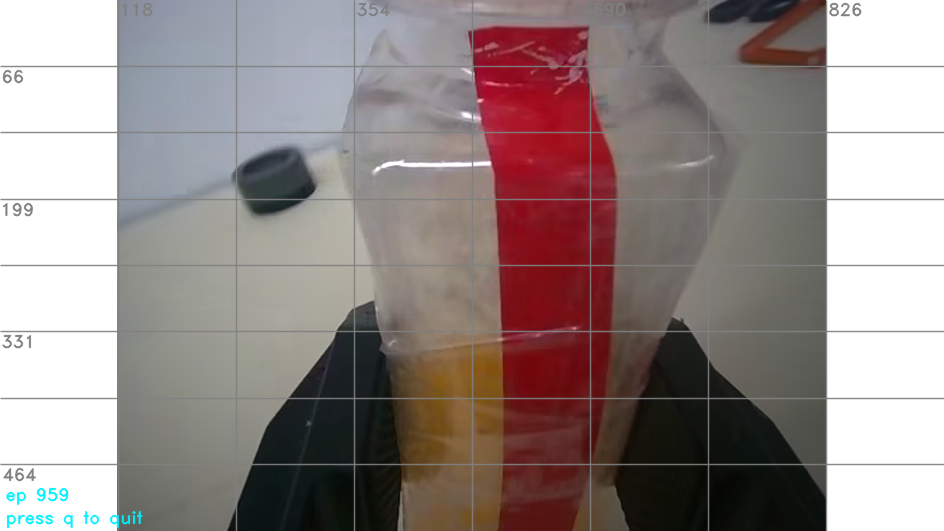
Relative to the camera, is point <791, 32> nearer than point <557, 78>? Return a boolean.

false

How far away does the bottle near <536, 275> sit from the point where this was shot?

Roughly 6.0 centimeters.

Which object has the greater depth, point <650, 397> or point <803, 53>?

Point <803, 53> is the farther one.

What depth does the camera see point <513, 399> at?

It's about 6.5 centimeters away.

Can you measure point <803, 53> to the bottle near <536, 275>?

About 47.7 centimeters, straight-line.

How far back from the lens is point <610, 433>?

Roughly 7.0 centimeters.

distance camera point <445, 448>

Its depth is about 7.1 centimeters.

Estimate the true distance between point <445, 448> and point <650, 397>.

Estimated: 2.7 centimeters.

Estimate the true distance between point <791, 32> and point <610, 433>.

About 53.0 centimeters.

